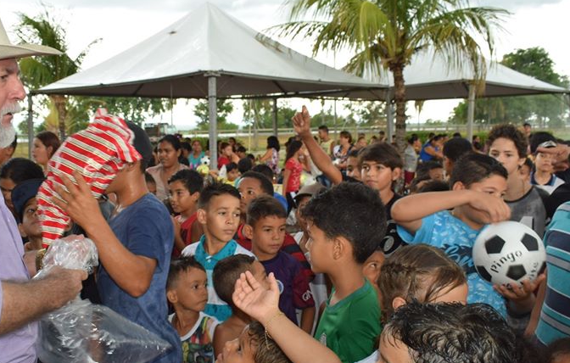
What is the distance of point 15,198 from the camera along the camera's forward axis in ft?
11.9

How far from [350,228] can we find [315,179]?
211 inches

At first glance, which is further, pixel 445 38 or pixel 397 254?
pixel 445 38

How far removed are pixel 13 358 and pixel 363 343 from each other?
132cm

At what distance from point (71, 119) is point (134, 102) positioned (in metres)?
19.2

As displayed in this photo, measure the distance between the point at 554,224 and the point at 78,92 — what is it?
369 inches

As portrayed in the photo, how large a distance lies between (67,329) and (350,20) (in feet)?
31.6

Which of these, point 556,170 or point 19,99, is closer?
point 19,99

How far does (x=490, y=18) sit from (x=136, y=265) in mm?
11353

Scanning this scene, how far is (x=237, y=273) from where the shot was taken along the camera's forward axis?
3164mm

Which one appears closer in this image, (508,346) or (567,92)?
(508,346)

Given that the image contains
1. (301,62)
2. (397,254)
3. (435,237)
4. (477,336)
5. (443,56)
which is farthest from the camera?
(443,56)

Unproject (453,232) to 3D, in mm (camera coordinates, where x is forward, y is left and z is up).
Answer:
(3205, -938, -289)

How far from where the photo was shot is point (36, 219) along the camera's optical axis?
3.30m

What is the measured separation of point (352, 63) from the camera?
12.0 metres

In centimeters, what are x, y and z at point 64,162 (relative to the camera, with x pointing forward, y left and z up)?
(209, 84, 7)

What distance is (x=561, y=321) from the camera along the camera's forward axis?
2.96 m

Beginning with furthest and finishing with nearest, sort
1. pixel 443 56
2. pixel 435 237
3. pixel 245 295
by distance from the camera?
pixel 443 56
pixel 435 237
pixel 245 295

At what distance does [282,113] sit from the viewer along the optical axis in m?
50.5

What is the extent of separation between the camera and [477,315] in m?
1.56

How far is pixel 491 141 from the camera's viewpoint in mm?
4591

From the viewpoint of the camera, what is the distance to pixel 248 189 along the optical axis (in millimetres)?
5266

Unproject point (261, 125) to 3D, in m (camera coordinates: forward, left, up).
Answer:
(54.68, 2.31, 5.47)
